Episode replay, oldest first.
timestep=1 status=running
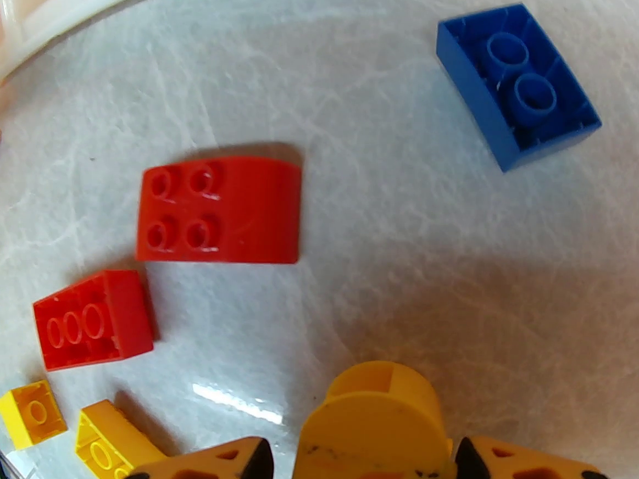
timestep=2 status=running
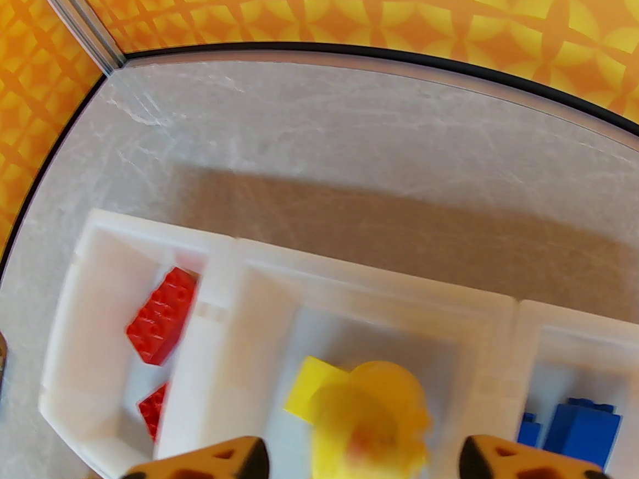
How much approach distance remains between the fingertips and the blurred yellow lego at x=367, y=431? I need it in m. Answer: 0.028 metres
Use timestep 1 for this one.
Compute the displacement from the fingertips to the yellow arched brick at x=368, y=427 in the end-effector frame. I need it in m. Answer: right by 0.001 metres, up by 0.013 metres, back by 0.004 metres
